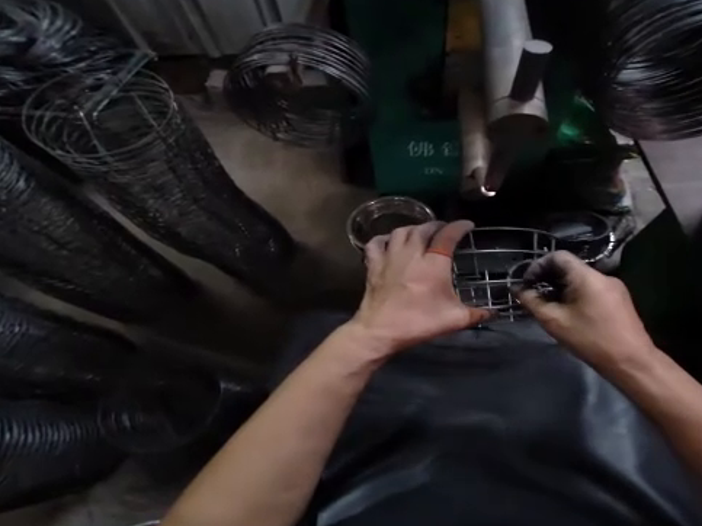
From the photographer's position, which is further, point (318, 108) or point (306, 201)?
point (306, 201)

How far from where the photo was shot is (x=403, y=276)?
1.133 feet

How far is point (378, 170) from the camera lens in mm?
942

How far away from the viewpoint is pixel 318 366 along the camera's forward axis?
1.141ft

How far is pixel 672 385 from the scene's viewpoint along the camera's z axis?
0.287 m

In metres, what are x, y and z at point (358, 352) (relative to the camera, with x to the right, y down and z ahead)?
(0.007, 0.081, 0.340)

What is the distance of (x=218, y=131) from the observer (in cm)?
142.9

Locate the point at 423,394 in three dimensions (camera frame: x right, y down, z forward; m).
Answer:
(0.077, 0.177, 0.500)

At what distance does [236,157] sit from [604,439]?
4.143ft

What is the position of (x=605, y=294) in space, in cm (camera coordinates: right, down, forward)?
(17.0, 2.8, 29.8)

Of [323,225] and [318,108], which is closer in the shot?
[318,108]

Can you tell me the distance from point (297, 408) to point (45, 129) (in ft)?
2.031

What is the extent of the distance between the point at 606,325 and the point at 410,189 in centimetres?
74.8

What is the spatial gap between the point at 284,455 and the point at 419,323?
0.138 m

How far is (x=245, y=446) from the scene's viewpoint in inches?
13.15

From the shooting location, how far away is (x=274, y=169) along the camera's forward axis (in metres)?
1.321

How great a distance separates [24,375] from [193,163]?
53.3 centimetres

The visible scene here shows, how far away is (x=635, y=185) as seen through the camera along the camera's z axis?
3.780 feet

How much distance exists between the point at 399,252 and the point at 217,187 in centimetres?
53.0

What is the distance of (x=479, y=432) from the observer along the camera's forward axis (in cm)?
45.9
